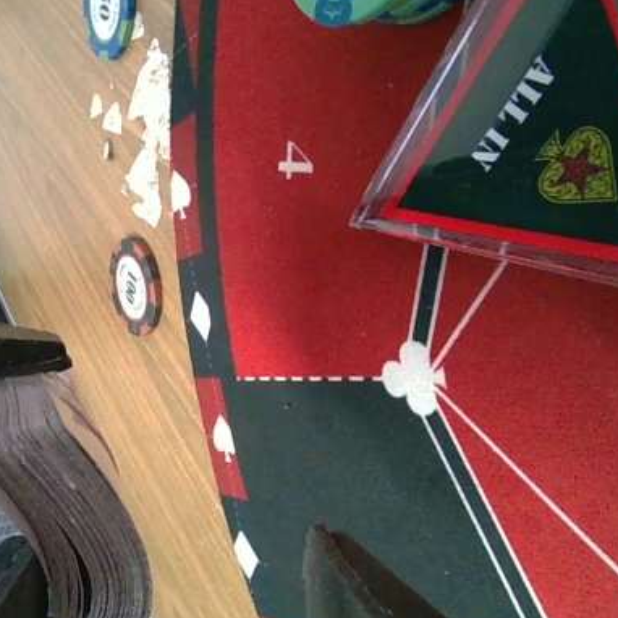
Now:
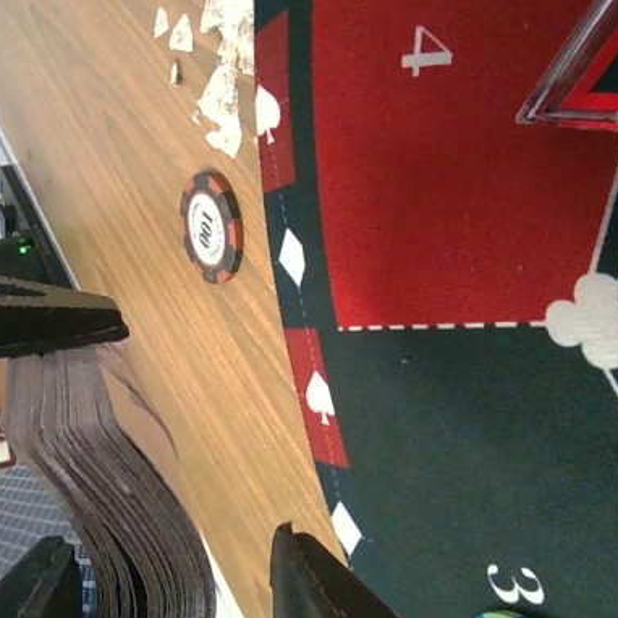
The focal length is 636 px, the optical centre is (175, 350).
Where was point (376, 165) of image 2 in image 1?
[262, 245]
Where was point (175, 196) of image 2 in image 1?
[105, 256]
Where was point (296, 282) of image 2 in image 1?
[204, 337]
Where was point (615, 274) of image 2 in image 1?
[424, 342]
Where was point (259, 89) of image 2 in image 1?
[174, 173]
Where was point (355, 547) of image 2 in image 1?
[253, 572]
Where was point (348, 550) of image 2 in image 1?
[248, 575]
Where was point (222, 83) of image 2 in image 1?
[145, 163]
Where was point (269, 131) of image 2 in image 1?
[182, 209]
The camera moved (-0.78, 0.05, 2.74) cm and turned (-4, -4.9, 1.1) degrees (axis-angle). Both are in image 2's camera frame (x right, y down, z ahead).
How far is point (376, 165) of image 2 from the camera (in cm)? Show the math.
Match in image 1: (262, 245)
Lens distortion: small
Without the rotation = (262, 245) rotated by (4, 4.9, -1.1) degrees = (317, 194)
Parallax in x = 317 - 376 = -59 px
Pixels from centre = 317 - 175 = 142 px
Depth = (focal length * move right - pixels from centre * move ahead) / parallax = (636 * (-0.78) - 142 * 2.74) / (-59) = (-496.08 - 389.08) / (-59) = -885.16 / (-59) = 15.0 cm
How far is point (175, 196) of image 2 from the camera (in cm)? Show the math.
Match in image 1: (105, 256)
Lens distortion: small
Without the rotation = (105, 256) rotated by (4, 4.9, -1.1) degrees = (157, 212)
Parallax in x = 157 - 175 = -18 px
Pixels from centre = 157 - 175 = -18 px
Depth = (focal length * move right - pixels from centre * move ahead) / parallax = (636 * (-0.78) - (-18) * 2.74) / (-18) = (-496.08 - (-49.32)) / (-18) = -446.76 / (-18) = 24.8 cm
